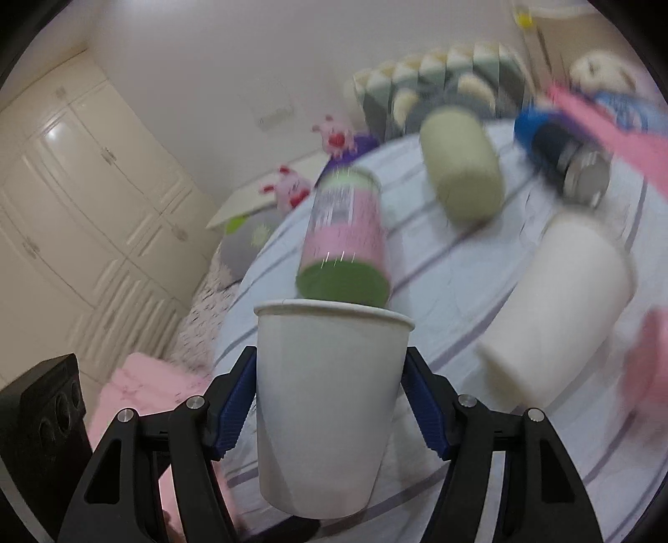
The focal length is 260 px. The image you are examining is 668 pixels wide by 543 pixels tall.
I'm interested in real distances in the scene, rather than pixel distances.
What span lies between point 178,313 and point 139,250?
0.507 m

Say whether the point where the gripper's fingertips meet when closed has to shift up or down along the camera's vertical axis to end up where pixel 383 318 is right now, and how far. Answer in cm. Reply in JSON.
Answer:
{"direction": "up", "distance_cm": 2.6}

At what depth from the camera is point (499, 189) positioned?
160 millimetres

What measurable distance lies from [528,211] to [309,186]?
49.6 cm

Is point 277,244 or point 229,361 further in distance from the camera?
point 277,244

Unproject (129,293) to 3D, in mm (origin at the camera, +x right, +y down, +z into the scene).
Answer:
(-1243, 45, 1252)

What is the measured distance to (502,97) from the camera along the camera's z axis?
0.527 m

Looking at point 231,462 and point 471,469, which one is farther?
point 231,462

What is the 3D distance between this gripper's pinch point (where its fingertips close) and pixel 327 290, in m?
0.055

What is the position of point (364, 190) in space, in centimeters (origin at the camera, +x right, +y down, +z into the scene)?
(2.9, -8.0, 20.4)

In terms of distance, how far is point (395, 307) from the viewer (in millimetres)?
183

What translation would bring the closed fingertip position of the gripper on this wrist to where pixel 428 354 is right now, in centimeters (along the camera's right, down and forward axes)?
(6.1, 0.6, 2.1)

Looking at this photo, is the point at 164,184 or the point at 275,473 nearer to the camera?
the point at 275,473

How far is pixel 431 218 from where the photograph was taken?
22.1 centimetres

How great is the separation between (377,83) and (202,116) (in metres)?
1.049

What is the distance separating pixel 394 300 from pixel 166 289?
67.87 inches

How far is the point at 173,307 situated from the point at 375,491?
1778mm

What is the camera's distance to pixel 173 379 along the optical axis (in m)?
0.697

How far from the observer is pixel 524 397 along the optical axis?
8.5cm

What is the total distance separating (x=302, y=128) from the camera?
3.736ft

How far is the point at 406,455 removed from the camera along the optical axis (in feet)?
0.384

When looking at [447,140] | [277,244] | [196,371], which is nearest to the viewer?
[447,140]

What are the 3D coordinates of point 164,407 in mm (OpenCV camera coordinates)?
(-505, 368, 606)

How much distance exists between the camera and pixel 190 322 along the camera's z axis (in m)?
1.188

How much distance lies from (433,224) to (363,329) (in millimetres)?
171

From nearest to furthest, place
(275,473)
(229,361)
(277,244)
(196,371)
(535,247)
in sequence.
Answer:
(275,473) < (535,247) < (229,361) < (277,244) < (196,371)

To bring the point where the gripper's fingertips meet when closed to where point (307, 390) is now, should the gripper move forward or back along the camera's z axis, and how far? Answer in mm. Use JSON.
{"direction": "back", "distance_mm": 50}
